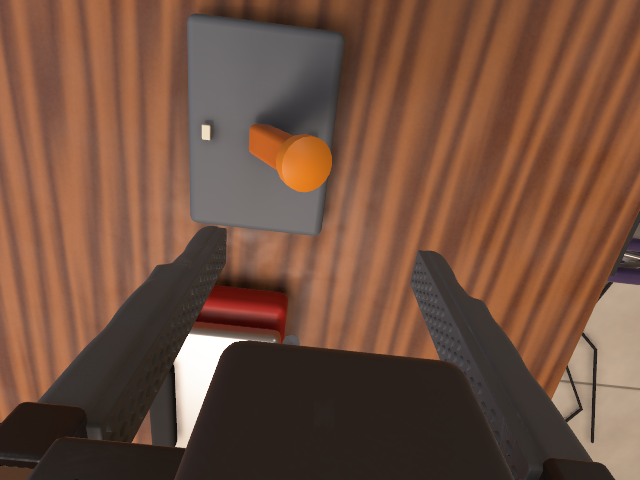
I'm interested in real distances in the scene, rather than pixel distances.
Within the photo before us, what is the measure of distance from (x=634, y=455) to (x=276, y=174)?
1.896 m

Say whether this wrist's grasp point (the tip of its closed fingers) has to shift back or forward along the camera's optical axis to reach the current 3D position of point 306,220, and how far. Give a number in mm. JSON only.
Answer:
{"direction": "forward", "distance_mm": 122}

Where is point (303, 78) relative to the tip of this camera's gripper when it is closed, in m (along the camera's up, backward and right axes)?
(0.111, -0.083, -0.011)

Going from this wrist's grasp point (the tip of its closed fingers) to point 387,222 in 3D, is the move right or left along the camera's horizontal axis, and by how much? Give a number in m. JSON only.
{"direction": "right", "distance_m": 0.054}

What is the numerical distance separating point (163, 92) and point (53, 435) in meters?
0.261

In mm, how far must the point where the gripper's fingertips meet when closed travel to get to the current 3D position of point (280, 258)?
163

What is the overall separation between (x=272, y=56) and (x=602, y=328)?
1.417 m

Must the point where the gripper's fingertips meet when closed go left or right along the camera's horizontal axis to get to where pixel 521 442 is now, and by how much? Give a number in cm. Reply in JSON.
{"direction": "right", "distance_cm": 4.1}

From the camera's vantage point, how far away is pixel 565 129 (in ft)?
0.927

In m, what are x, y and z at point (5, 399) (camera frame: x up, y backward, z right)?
(-0.161, -0.395, -0.318)

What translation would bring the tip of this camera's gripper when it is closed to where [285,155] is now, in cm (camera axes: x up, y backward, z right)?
(5.0, -3.0, -1.8)

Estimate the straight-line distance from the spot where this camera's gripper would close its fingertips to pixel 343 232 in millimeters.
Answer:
150

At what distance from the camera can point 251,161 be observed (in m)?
0.273

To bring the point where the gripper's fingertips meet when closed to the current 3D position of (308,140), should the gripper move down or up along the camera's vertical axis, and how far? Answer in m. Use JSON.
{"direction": "up", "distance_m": 0.058}

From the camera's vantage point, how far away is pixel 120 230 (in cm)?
32.0

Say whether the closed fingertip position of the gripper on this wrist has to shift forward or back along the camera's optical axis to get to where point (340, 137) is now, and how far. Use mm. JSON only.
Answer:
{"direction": "forward", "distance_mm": 119}

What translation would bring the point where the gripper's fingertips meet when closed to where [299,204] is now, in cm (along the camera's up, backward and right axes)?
(3.3, -11.7, -1.5)

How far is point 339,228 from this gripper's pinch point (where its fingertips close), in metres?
0.149

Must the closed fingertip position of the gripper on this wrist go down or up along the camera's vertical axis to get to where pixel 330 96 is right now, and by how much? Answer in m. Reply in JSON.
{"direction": "up", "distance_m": 0.101}

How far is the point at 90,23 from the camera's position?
10.26 inches
